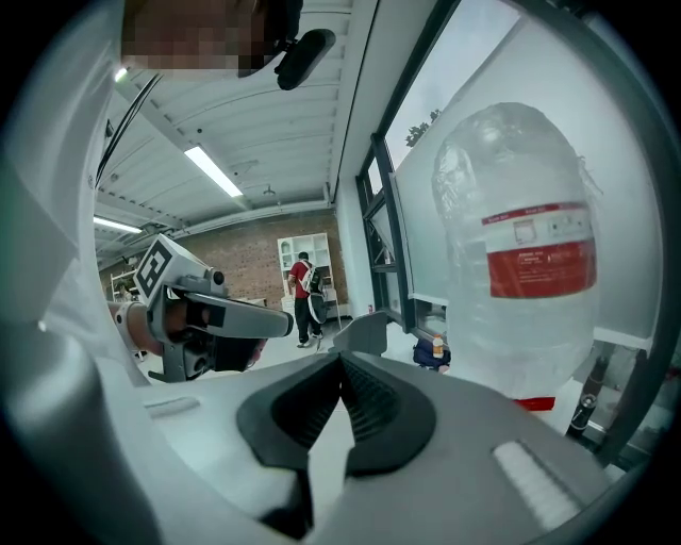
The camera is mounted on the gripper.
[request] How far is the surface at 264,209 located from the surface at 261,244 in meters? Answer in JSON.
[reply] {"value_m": 0.79}
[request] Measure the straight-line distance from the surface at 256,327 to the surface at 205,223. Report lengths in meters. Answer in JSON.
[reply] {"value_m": 4.36}
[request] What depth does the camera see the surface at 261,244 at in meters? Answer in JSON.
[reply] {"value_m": 3.42}
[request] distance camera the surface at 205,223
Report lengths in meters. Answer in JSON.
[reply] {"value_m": 3.04}
